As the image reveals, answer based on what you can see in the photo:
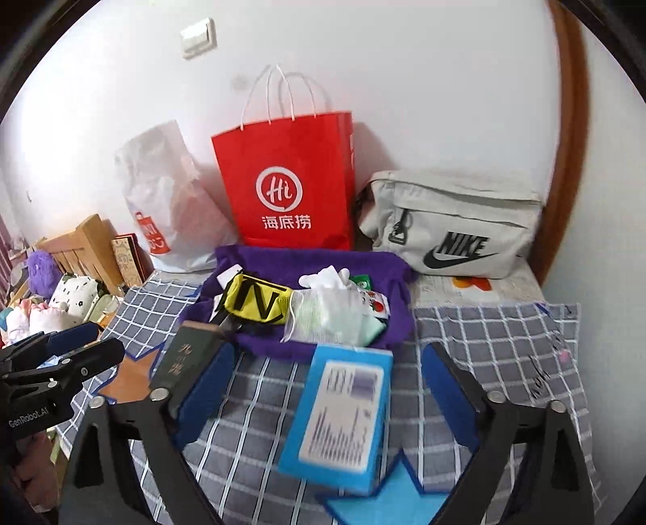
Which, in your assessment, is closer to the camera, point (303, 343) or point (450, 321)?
point (303, 343)

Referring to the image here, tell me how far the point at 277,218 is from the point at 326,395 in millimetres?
322

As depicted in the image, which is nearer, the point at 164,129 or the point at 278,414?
the point at 278,414

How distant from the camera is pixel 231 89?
1.260 feet

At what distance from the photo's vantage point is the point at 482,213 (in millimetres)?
354

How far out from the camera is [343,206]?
0.408 m

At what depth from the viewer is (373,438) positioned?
0.195 meters

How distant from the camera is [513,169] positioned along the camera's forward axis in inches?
15.50

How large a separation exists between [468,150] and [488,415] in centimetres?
50.7

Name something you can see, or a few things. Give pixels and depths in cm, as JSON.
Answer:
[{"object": "blue box", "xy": [343, 408], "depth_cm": 22.0}, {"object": "grey pouch", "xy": [452, 226], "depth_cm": 36.9}]

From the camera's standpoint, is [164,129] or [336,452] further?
[164,129]

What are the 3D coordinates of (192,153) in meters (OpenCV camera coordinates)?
(-0.330, -0.296, 0.485)

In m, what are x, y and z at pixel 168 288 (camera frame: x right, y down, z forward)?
(-0.353, 0.029, 0.466)

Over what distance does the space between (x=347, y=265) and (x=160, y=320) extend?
0.381 meters

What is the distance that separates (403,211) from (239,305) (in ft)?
1.003

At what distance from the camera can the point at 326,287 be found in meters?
0.366

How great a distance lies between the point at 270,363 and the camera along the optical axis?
0.329m

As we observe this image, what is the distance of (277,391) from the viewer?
0.295m
